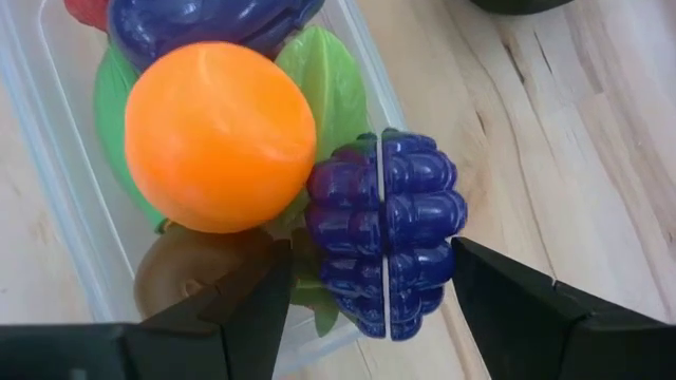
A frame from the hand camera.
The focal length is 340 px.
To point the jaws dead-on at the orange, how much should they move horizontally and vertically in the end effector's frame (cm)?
3.8 cm to the left, 3.9 cm up.

